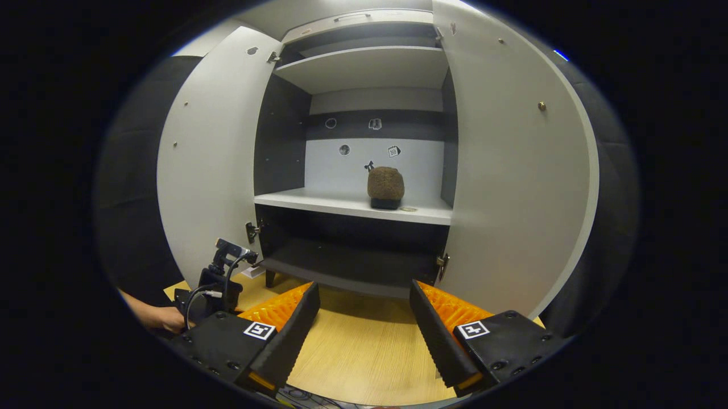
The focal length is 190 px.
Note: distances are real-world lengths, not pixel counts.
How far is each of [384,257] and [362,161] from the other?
0.351 m

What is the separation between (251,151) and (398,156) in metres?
0.432

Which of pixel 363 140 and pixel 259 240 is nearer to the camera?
pixel 259 240

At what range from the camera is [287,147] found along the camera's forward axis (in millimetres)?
513

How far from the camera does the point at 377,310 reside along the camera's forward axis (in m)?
0.416

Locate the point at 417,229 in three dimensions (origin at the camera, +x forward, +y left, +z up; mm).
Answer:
(554, -165, -75)

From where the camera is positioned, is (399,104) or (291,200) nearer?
(291,200)

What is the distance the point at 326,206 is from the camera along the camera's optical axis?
34.9cm

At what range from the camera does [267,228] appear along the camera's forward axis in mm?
458

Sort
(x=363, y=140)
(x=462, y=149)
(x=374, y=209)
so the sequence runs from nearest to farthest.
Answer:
(x=462, y=149), (x=374, y=209), (x=363, y=140)

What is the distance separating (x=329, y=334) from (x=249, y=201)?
0.411m

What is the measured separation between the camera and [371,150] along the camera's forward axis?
570 millimetres

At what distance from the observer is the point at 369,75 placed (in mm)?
420

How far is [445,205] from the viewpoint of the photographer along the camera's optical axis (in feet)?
1.334

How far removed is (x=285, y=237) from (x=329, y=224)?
0.522 feet

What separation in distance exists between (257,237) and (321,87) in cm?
59.2

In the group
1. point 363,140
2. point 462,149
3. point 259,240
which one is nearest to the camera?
point 462,149

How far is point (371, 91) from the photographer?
1.680 feet

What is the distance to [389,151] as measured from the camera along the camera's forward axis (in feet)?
1.824

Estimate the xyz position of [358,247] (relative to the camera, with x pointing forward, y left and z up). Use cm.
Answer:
(56.3, 2.1, -13.8)

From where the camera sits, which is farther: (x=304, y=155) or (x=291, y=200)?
(x=304, y=155)

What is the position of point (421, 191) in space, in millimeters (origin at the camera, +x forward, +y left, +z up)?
(565, -179, 62)

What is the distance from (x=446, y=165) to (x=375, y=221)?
0.298 metres
